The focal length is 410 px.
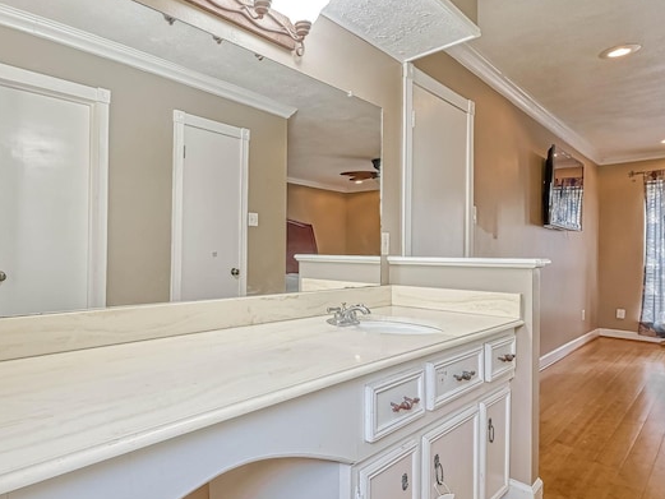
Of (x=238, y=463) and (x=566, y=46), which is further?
(x=566, y=46)

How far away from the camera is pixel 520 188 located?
3.50 m

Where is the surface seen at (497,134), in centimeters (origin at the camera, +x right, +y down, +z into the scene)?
(123, -86, 314)

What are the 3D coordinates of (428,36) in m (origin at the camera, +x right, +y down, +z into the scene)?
(0.43, -0.97, 1.91)

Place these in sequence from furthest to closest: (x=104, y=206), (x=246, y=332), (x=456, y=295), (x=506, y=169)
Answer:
(x=506, y=169) → (x=456, y=295) → (x=246, y=332) → (x=104, y=206)

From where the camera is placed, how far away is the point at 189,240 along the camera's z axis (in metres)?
1.25

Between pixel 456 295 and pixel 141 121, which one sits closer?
pixel 141 121

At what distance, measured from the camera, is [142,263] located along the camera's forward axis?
1141 mm

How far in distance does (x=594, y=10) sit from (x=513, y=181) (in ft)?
4.66

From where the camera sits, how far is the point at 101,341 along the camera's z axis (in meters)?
1.04

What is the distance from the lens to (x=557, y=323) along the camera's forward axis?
406 centimetres

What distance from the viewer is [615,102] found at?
3489 mm

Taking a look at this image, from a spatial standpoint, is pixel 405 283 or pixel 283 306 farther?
pixel 405 283

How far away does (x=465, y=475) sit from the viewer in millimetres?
1403

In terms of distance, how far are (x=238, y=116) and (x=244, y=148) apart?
0.11 metres

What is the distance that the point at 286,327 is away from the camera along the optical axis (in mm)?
1409

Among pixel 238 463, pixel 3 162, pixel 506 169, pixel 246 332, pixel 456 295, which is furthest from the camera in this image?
pixel 506 169

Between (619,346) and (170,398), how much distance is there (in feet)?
18.4

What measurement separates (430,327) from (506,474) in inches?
29.4

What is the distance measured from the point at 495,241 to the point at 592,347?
8.91 feet

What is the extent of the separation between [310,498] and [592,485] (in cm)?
165

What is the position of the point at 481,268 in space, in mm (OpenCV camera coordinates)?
(657, 86, 1839)

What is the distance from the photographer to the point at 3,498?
501 millimetres
